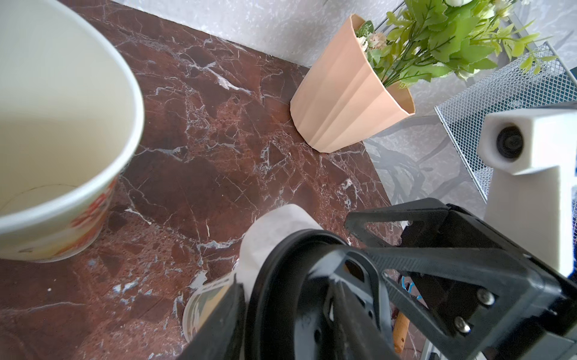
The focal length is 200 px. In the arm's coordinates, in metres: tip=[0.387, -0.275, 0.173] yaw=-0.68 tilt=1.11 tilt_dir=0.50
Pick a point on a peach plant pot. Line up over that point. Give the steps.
Peach plant pot: at (343, 106)
Where the gripper would land: (287, 293)
Offset right in the image ≈ 0.159 m
Offset up in the image ≈ 0.264 m
Image right, in the arm's axes = (cos(yaw), sin(yaw)) = (cos(-0.68), sin(-0.68)) = (0.778, -0.629)
Image up, in the arm's axes = (-sin(yaw), cos(yaw)) = (0.629, 0.778)
Move = offset right × image right + offset up × image up = 0.159 × (0.778, -0.629) + 0.264 × (0.629, 0.778) = (0.290, 0.105) m
Goal = tip + move = (0.387, -0.275) + (0.290, 0.105) = (0.677, -0.170) m
Distance to move = √(0.290² + 0.105²) = 0.308 m
Lined up already (within 0.02 m)? 0.308 ≥ 0.02, so no
